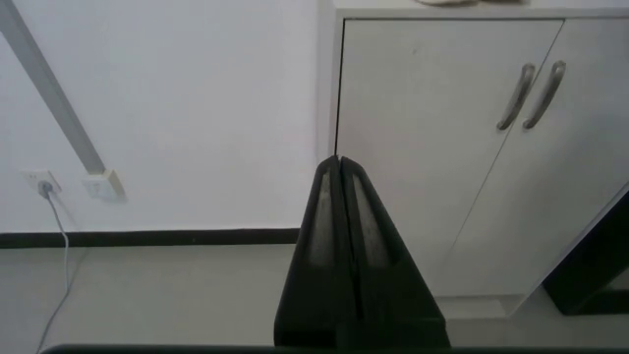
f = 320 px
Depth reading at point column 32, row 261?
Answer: 78.8 cm
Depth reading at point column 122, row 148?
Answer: 64.1 cm
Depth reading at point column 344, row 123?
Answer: 35.8 cm
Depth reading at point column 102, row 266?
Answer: 78.3 cm
